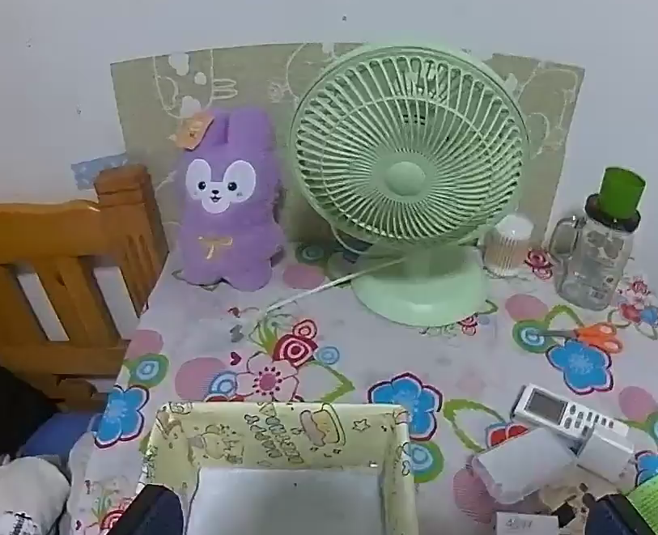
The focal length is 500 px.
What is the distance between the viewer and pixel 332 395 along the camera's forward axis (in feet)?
1.610

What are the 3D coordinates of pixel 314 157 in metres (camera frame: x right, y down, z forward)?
(-0.014, -0.100, 0.443)

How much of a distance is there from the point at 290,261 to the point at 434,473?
0.362 m

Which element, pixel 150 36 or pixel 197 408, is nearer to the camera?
pixel 197 408

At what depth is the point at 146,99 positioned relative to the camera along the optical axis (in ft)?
1.945

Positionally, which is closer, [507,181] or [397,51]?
[397,51]

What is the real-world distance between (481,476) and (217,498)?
234 millimetres

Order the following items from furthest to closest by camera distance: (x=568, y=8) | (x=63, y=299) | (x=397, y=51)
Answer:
(x=63, y=299) → (x=568, y=8) → (x=397, y=51)

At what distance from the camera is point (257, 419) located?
14.66 inches

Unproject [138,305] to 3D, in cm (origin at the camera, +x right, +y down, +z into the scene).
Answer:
(-29.5, 5.1, 73.2)

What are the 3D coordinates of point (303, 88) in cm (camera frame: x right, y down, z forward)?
(-3.4, -22.1, 58.7)

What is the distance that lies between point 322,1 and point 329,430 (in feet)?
1.519

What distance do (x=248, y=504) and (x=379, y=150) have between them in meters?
0.321

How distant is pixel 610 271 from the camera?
0.544 m

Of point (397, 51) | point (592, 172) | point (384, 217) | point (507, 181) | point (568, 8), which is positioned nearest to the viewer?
point (397, 51)

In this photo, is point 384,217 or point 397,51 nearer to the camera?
point 397,51

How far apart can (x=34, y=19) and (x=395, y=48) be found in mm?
489

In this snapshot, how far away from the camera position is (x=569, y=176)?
63.6cm

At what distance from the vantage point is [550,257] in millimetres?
680

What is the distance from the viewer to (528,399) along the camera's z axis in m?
0.458

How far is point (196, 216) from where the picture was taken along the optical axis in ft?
1.949

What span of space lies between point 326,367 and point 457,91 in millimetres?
309

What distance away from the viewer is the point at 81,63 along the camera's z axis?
0.557 meters
